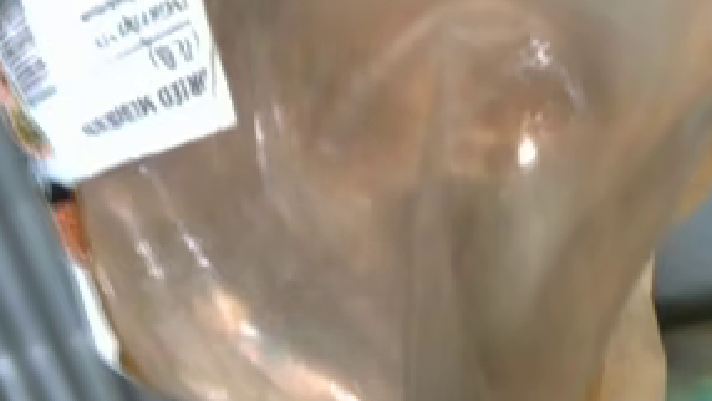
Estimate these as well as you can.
Say how far the surface at (11, 153) is from the surface at (65, 262). Measure in cm. Round it.
Answer:
3
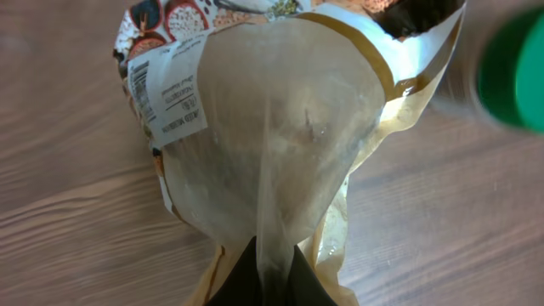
Say how far the surface at (502, 40) is from the surface at (484, 210). Measure in cm. Round it.
Answer:
17
